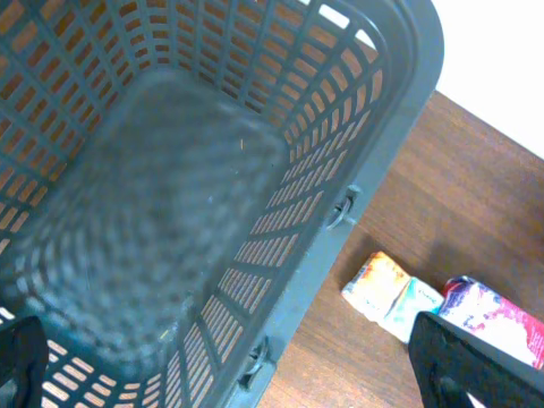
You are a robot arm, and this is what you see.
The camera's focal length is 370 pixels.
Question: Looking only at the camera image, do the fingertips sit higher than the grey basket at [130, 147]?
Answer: No.

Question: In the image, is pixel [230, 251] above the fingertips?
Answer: Yes.

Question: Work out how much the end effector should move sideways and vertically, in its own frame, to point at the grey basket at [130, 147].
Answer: Left by 5.1 inches and down by 2.7 inches.

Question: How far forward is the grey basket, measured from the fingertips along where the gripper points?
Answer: 15.1 inches.

